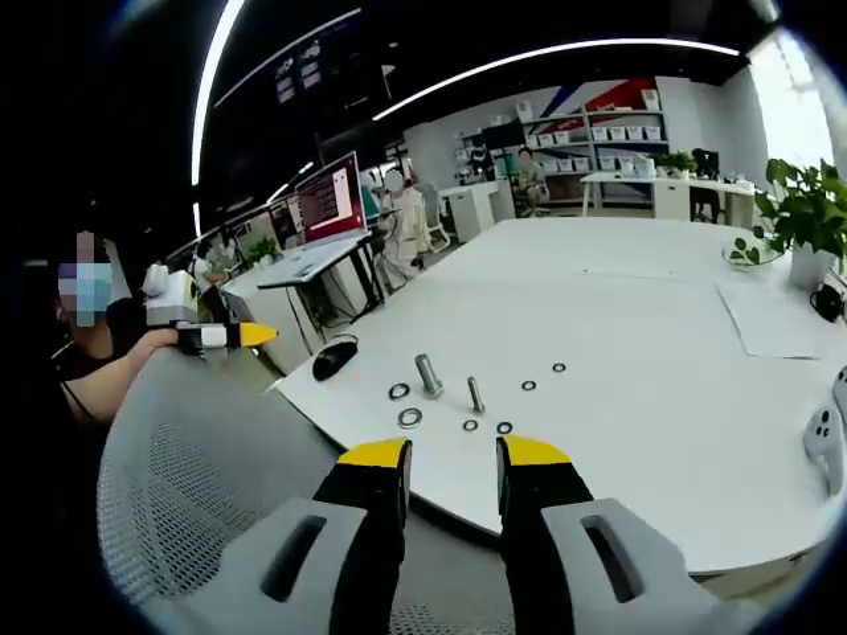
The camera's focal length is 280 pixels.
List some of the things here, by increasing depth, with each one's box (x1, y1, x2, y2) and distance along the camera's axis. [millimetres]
metal washer: [398, 407, 422, 430], 365 mm
metal bolt: [414, 355, 443, 398], 383 mm
metal washer: [388, 382, 410, 401], 421 mm
black computer mouse: [312, 341, 357, 381], 513 mm
white storage bin: [592, 127, 609, 142], 3824 mm
white storage bin: [600, 156, 617, 171], 4004 mm

